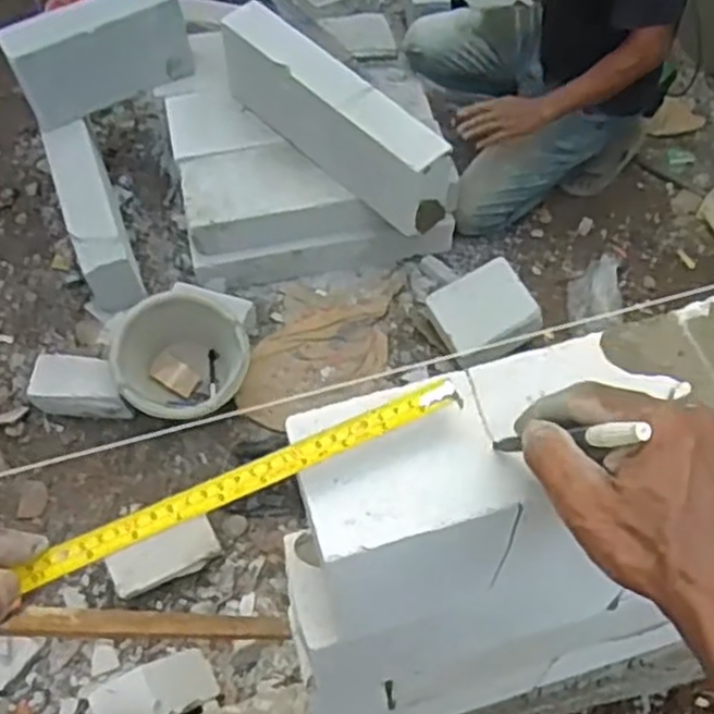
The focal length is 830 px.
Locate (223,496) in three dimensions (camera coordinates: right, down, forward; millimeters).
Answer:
(-75, 79, 467)

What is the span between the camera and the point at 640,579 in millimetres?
363

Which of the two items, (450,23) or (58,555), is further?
(450,23)

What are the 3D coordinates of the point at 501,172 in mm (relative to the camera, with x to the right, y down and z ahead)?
(337, -428, 1944)

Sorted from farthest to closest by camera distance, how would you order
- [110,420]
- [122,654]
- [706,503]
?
[110,420]
[122,654]
[706,503]

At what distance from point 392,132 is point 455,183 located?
379 mm

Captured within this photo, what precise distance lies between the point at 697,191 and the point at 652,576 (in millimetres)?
2039

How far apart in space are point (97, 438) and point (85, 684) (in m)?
0.495

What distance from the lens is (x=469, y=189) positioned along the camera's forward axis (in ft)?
6.469

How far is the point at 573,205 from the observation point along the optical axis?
7.058 ft

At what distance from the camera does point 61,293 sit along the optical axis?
196.1cm

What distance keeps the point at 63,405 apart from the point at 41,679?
1.777ft

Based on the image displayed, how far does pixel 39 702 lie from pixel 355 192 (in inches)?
47.14

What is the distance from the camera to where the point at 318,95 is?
1730 mm

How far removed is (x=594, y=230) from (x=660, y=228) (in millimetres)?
173

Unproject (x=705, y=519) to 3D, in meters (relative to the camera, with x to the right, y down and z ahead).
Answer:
(0.155, 0.072, 0.357)

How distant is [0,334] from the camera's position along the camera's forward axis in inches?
76.10

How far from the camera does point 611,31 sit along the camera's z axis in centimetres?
169.9

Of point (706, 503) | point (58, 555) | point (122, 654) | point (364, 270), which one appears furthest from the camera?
point (364, 270)

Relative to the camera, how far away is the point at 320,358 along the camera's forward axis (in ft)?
6.082

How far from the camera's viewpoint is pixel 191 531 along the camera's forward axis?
1.556 meters

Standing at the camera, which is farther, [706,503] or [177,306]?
[177,306]
